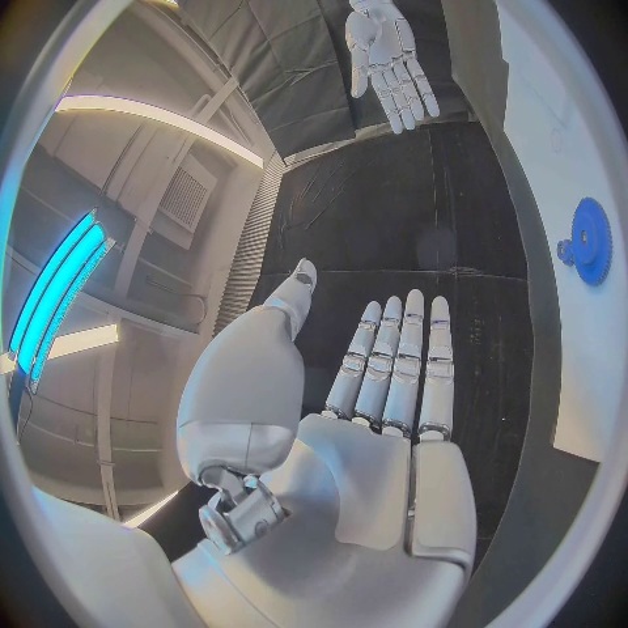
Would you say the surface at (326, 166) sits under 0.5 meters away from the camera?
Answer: no
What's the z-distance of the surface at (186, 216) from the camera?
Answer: 1.486 meters
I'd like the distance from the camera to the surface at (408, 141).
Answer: 0.729 meters
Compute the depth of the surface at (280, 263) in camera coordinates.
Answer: 1.003 meters
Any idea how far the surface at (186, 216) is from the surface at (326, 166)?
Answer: 1.541 meters
